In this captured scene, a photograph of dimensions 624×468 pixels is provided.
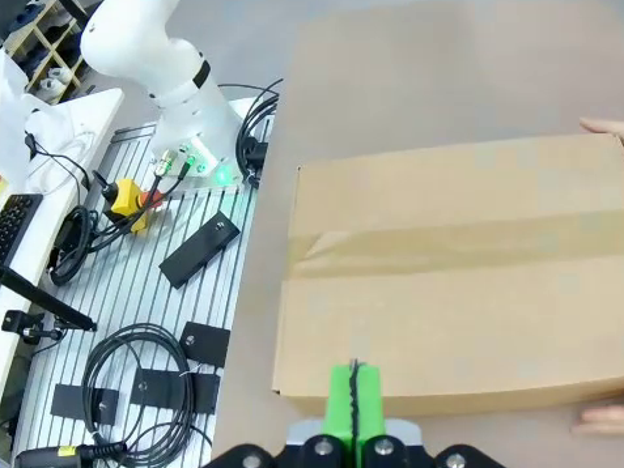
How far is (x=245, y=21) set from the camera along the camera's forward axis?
8.455 ft

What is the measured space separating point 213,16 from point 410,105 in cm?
252.7

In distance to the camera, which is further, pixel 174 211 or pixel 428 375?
pixel 174 211

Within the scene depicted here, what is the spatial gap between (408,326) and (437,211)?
11.4cm

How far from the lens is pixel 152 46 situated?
636 mm

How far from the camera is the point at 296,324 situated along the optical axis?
0.402 meters

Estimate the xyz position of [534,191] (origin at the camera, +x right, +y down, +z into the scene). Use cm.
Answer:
(20.7, -4.2, 40.3)

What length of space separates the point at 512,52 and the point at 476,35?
7.3cm

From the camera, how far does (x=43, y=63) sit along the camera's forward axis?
241.6 cm

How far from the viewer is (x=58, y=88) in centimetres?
258.5

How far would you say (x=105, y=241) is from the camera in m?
0.857

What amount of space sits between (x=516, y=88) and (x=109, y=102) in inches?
35.87

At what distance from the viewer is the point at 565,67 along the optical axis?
60.9 centimetres

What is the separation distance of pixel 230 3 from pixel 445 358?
2965mm

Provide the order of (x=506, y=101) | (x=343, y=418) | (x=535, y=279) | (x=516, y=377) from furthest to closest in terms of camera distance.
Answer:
(x=506, y=101) → (x=535, y=279) → (x=516, y=377) → (x=343, y=418)

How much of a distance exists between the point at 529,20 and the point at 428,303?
0.595m

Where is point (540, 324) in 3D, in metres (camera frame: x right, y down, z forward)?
(0.185, 0.072, 0.343)

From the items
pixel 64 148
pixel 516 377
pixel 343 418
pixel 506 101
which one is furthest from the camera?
pixel 64 148

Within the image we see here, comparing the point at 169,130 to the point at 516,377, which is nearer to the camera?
the point at 516,377

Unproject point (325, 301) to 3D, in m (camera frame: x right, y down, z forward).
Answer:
(0.011, 0.059, 0.407)

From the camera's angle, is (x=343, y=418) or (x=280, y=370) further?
(x=280, y=370)

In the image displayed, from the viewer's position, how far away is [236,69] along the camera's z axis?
7.620 ft

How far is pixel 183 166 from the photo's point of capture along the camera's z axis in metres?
0.850
